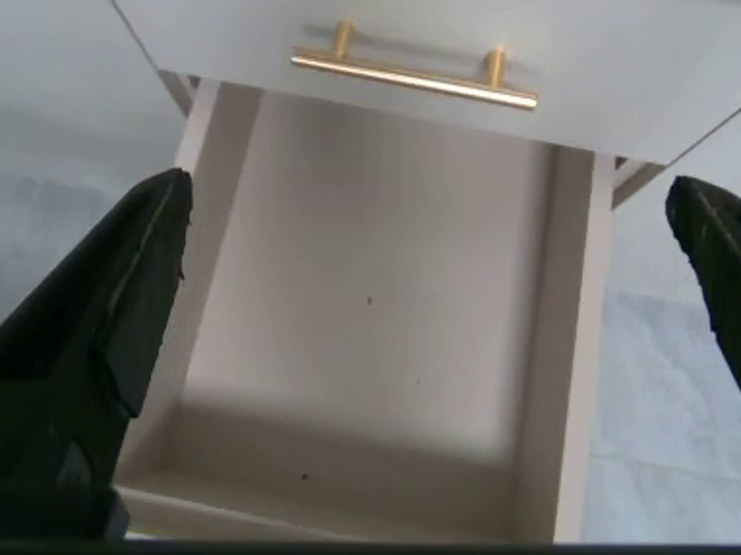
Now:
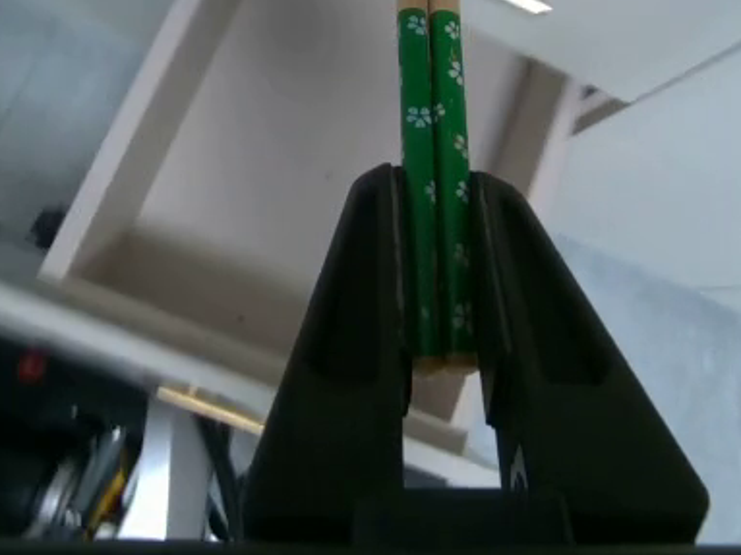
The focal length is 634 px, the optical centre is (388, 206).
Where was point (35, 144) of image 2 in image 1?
hidden
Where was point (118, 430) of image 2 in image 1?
out of view
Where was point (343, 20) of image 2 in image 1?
[355, 141]
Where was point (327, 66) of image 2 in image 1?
[348, 191]
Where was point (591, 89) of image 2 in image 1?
[621, 160]
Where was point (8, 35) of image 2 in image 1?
[63, 218]
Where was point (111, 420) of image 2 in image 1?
out of view
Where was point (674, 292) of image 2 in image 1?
out of view
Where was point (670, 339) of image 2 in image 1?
out of view
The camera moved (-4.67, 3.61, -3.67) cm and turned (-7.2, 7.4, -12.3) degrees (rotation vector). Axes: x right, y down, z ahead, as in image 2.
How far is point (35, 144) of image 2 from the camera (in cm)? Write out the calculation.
In image 1: hidden, so can't triangulate
Depth: about 99.6 cm
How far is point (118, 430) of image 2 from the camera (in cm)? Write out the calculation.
In image 1: out of view, so can't triangulate
Depth: about 77.0 cm
